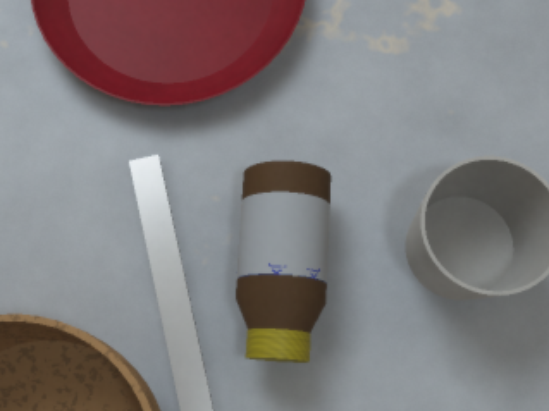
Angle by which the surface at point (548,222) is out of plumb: 5 deg
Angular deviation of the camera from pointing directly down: 16 deg
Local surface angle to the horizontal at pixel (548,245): 85 deg
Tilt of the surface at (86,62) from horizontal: 31 deg
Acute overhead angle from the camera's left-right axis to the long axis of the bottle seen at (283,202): 87 deg
